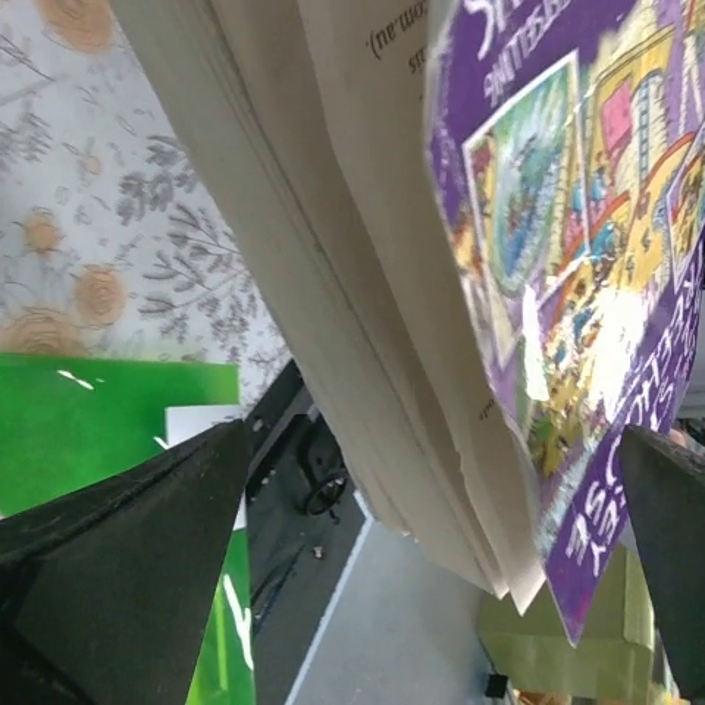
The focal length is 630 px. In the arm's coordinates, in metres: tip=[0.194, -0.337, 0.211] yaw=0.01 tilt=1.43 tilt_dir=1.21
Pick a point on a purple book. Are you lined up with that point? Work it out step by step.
Purple book: pixel (572, 81)
Where the gripper would land if lowered straight down: (421, 439)
Gap right in the image: about -0.050 m (as if seen from straight overhead; perspective puts the point's pixel right of the landing spot)
Gap up in the image: about 0.047 m
Image right, in the arm's axes = (cos(yaw), sin(yaw)) = (cos(0.01), sin(0.01)) = (1.000, 0.010)
Image up, in the arm's axes = (-sin(yaw), cos(yaw)) = (-0.010, 1.000)
Move = gap right * image right + gap up * image up = -0.050 * (1.000, 0.010) + 0.047 * (-0.010, 1.000) = (-0.050, 0.046) m
Goal = tip + move = (0.194, -0.337) + (-0.050, 0.046) = (0.144, -0.291) m
Distance to move = sqrt((-0.050)^2 + 0.046^2) = 0.068 m
Lined up (within 0.02 m)? 0.068 >= 0.02, so no
